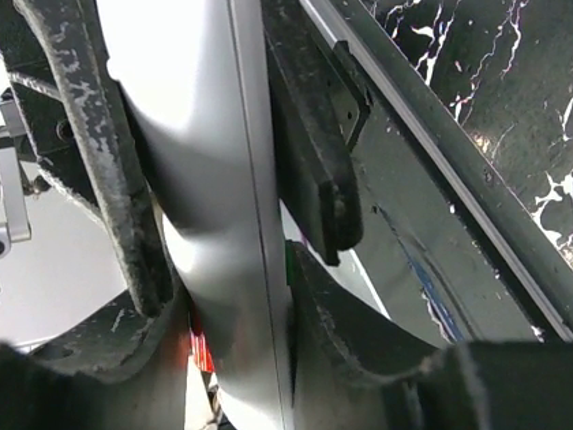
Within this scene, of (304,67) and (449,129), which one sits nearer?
(304,67)

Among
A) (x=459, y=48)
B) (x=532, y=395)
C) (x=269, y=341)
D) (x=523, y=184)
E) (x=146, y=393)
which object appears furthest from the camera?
(x=459, y=48)

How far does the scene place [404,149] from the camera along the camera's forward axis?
1.248 feet

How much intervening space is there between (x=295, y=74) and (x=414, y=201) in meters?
0.319

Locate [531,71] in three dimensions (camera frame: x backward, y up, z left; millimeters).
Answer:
(-278, 74, -126)

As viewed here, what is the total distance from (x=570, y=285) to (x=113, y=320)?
10.28 inches

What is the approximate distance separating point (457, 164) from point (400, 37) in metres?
0.098

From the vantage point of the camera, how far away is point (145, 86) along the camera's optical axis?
0.069 metres

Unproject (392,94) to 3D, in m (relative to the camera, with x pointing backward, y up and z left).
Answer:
(-0.389, 0.087, -0.076)

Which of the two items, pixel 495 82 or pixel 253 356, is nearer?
pixel 253 356

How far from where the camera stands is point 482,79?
12.13 inches

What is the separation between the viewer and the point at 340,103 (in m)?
0.428

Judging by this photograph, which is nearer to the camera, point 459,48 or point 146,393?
point 146,393

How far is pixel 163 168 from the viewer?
77mm

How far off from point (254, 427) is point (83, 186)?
71mm

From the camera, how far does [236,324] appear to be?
10.2cm

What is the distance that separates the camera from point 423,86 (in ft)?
1.164

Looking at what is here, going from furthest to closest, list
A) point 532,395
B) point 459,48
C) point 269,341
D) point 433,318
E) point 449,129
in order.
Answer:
point 433,318, point 449,129, point 459,48, point 269,341, point 532,395

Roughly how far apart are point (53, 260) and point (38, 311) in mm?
239

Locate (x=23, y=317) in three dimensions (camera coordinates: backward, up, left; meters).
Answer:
(-2.198, -0.432, 1.105)

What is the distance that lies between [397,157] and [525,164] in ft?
0.360

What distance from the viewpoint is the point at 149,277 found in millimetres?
68

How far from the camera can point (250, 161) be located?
0.241 feet
